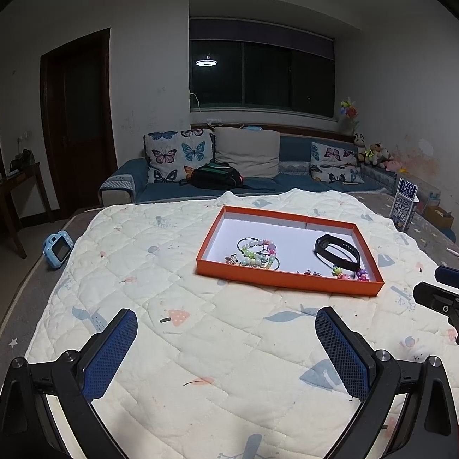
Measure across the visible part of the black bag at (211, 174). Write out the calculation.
True span ≈ 40.4 cm
Endpoints: (191, 173), (242, 177)
Apparent span = sqrt((242 - 191)^2 + (177 - 173)^2) = 51 px
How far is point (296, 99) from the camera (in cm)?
235.4
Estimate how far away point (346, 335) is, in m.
0.076
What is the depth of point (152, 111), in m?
1.684
